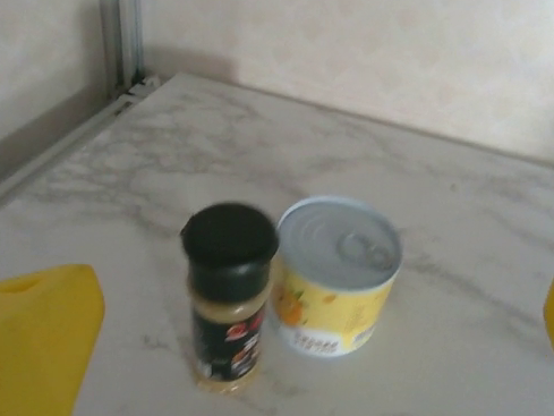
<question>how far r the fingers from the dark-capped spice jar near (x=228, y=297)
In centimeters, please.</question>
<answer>10.4 centimeters</answer>
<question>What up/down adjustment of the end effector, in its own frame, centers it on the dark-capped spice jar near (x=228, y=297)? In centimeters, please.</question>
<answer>7.2 centimeters down</answer>
